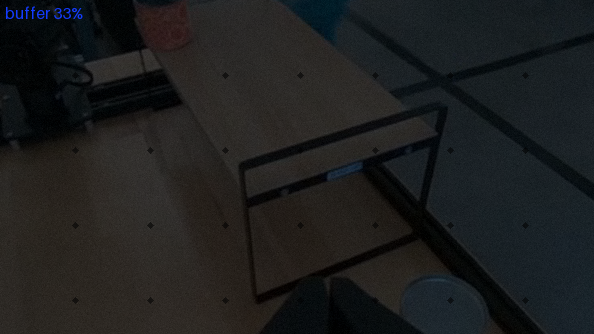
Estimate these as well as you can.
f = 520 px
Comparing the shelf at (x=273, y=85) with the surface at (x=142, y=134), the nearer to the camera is the shelf at (x=273, y=85).
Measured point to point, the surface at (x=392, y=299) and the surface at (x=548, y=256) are 137 centimetres apart.
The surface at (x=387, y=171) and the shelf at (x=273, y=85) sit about 19 centimetres from each other.
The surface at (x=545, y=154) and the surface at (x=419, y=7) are 145 centimetres apart.
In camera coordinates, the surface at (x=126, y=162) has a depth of 70 centimetres.
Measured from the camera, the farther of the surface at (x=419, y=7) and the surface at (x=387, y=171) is the surface at (x=419, y=7).
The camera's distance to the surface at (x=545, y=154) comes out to 211 centimetres.
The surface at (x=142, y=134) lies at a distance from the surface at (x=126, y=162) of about 7 centimetres.
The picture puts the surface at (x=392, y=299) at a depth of 53 centimetres.
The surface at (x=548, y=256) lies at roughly 168 centimetres from the camera.
